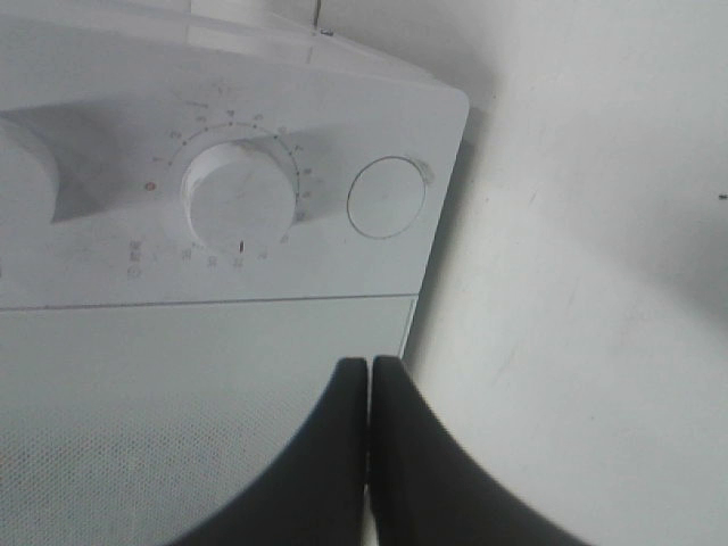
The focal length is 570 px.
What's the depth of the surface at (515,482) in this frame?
9.0 inches
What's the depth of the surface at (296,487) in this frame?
2.8 inches
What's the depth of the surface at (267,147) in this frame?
8.1 inches
